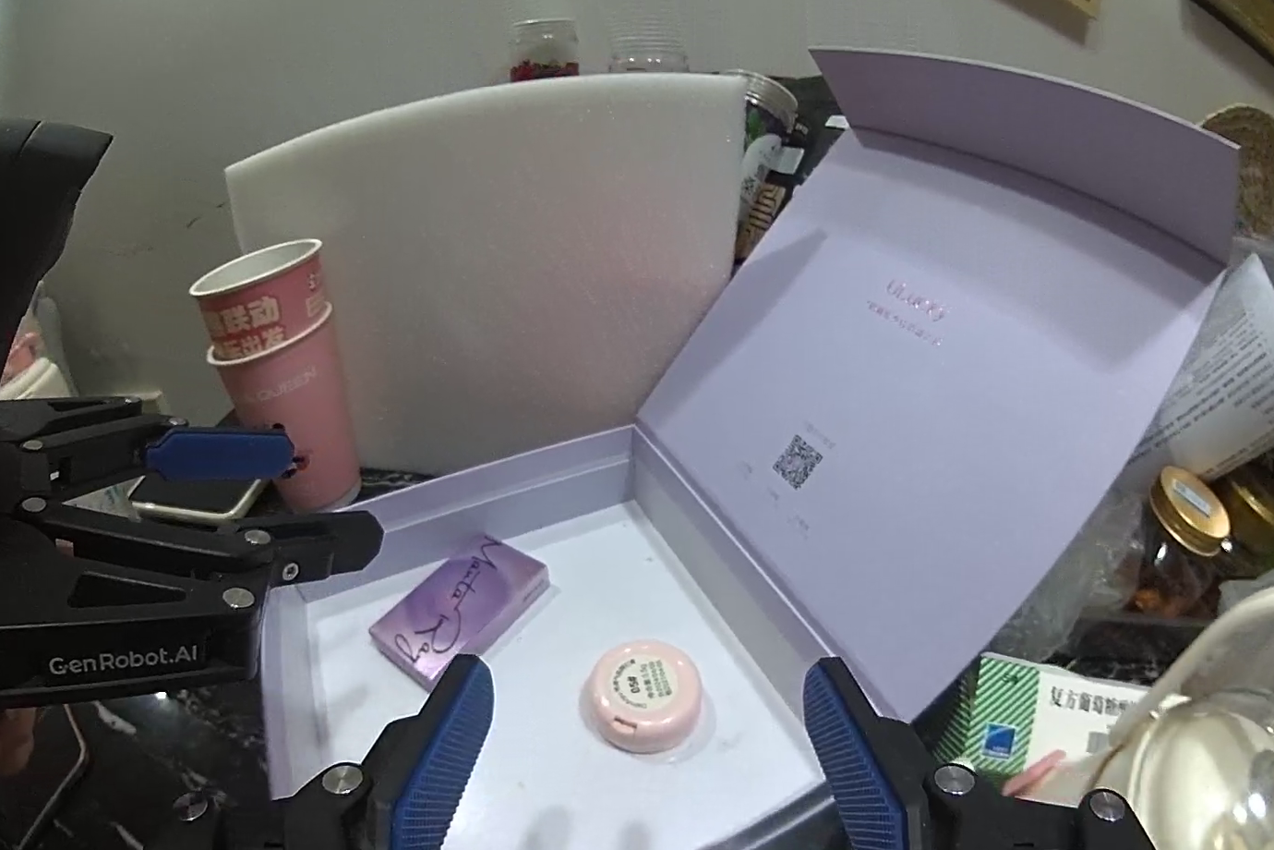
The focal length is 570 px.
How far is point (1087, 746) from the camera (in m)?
0.147
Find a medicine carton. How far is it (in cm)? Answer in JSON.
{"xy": [1039, 712], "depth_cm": 15.7}
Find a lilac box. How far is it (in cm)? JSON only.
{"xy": [439, 486], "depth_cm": 29.3}
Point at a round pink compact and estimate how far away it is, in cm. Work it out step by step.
Pixel: (647, 694)
Edge pixels: (583, 697), (702, 697)
Span in the image = 702 - 583 = 119 px
True span ≈ 5.1 cm
Distance from the camera = focal length * true span / span in the image = 570 * 5.1 / 119 = 24.4 cm
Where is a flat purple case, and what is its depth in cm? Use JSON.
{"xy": [462, 615], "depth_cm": 27.0}
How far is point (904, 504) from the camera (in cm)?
20.2
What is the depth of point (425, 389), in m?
0.339
